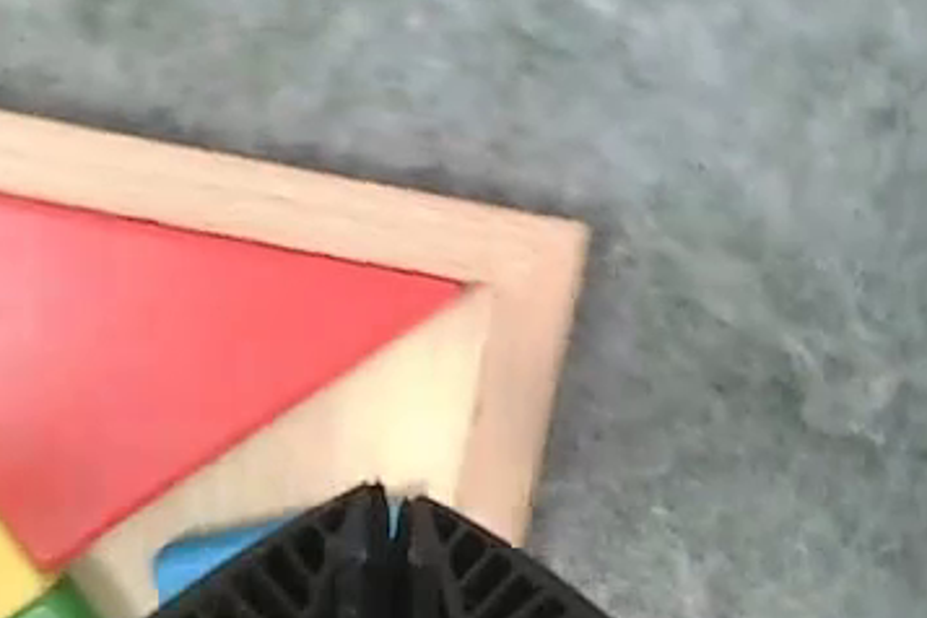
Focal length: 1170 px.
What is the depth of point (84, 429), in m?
0.153
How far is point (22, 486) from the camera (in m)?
0.154
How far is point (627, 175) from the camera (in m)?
0.161
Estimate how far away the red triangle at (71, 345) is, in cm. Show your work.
Physical size ~ 4.7 cm
Edges: (31, 557), (97, 213)
Size in the image = sqrt((97 - 31)**2 + (557 - 213)**2) = 350 px
Depth = focal length * physical size / size in the image = 1170 * 4.7 / 350 = 15.7 cm
